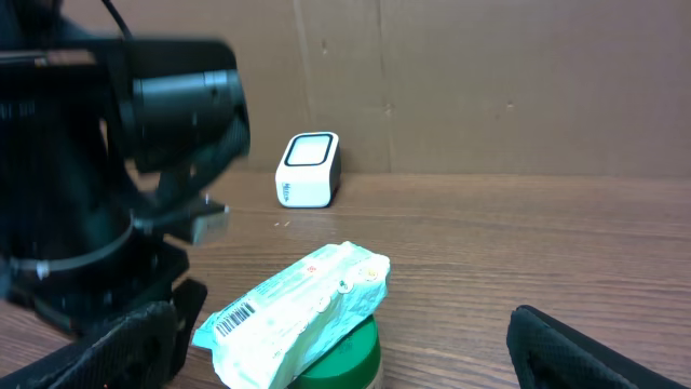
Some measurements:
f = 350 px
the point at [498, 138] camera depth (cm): 57
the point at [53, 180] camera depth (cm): 15
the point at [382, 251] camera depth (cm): 44
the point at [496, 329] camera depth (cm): 31
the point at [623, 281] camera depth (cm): 34
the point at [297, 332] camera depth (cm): 18
